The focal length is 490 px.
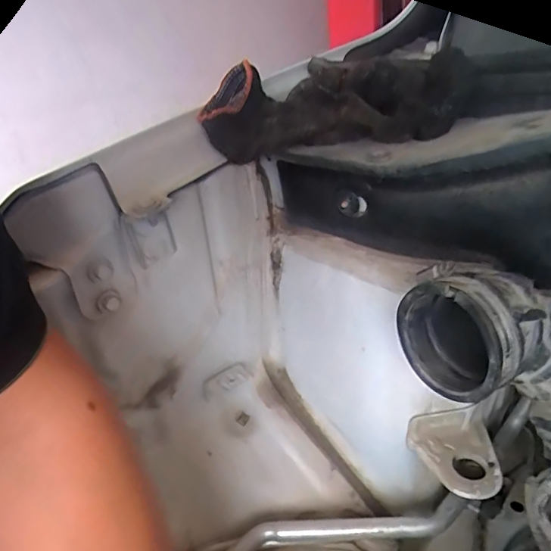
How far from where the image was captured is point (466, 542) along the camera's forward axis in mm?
494

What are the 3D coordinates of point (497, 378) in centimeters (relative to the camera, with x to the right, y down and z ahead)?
(11.7, 5.4, 25.6)

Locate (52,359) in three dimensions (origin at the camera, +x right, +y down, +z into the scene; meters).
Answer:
(-0.107, 0.041, 0.234)

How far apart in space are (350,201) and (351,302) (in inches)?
3.32

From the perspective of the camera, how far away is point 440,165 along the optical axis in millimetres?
309

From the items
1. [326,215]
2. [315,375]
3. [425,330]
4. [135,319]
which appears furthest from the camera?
[315,375]

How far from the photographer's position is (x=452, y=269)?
274 millimetres

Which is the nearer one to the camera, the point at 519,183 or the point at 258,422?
the point at 519,183

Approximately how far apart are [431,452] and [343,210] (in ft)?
0.727

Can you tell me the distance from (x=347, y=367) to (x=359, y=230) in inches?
5.03

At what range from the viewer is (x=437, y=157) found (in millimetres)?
303

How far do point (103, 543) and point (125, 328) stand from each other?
0.179m

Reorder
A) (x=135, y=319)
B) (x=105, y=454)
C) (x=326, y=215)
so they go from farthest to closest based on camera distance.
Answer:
(x=326, y=215) > (x=135, y=319) > (x=105, y=454)

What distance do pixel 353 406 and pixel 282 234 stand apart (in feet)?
0.574

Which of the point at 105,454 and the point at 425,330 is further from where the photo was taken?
the point at 425,330

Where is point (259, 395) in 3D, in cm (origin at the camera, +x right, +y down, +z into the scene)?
(-1.6, 12.0, 48.7)

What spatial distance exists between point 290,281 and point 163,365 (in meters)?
0.138

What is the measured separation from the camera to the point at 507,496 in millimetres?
537

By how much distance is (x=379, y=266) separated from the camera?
39.8cm

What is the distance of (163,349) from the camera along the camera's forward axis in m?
0.410

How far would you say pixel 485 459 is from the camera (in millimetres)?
411

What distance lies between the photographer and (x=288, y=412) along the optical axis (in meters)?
0.488

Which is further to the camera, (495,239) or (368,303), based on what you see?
(368,303)
